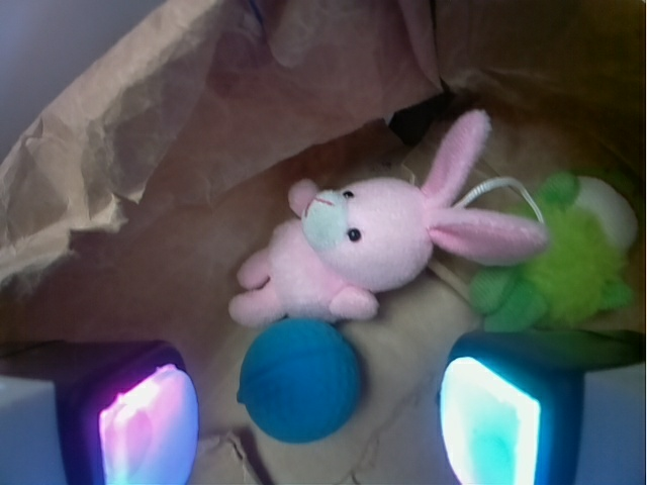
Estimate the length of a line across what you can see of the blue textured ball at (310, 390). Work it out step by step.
Actual span ≈ 3.9 cm
Edge pixels: (257, 337), (343, 423)
Apparent span = √((343 − 257)² + (423 − 337)²) = 122 px
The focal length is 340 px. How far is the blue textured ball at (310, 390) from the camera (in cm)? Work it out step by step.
Depth = focal length × actual span / apparent span = 340 × 3.9 / 122 = 10.9 cm
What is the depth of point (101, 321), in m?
0.110
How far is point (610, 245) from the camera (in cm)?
9.8
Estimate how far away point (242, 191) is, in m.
0.131
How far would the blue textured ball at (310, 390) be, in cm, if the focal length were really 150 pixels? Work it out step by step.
Depth = focal length × actual span / apparent span = 150 × 3.9 / 122 = 4.8 cm
